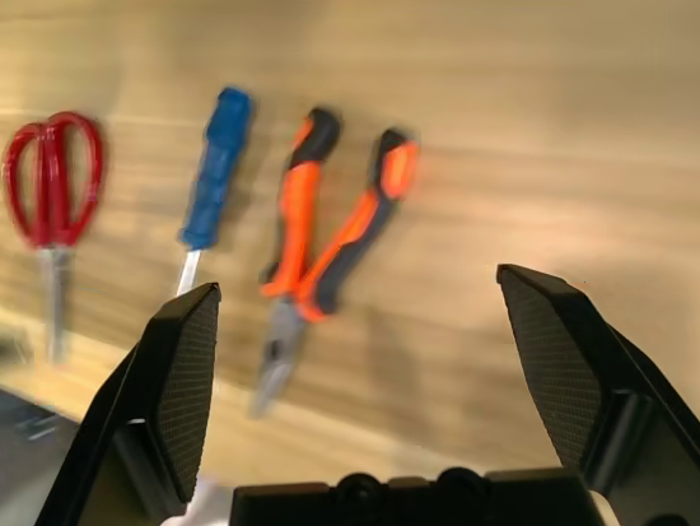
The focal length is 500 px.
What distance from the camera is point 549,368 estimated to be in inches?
4.00

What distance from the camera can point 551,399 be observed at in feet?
0.329

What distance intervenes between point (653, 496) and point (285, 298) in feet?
0.650

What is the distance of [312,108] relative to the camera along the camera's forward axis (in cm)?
25.3

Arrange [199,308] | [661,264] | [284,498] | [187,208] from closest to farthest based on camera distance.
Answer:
[284,498] < [199,308] < [661,264] < [187,208]

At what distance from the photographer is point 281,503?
0.210ft

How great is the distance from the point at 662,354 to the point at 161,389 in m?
0.199

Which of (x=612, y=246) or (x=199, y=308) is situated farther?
(x=612, y=246)

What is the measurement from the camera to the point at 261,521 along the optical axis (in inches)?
2.44

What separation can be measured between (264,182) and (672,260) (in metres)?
0.192

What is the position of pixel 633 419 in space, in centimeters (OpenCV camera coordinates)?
(4.5, 2.5, 8.0)

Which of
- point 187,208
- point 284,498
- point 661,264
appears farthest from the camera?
point 187,208

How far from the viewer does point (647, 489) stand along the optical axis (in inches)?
3.10

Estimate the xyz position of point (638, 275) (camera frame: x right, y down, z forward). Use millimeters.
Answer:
(118, 5, 207)

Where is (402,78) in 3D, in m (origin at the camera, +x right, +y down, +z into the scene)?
(0.025, -0.088, 0.239)

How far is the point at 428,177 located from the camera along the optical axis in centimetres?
23.6

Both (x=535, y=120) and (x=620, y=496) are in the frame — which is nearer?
(x=620, y=496)

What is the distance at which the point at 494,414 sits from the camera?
0.226 m

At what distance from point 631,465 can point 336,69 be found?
219 mm

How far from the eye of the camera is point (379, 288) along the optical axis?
0.803ft

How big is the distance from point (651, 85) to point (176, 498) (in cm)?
22.4

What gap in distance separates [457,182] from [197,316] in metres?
0.155
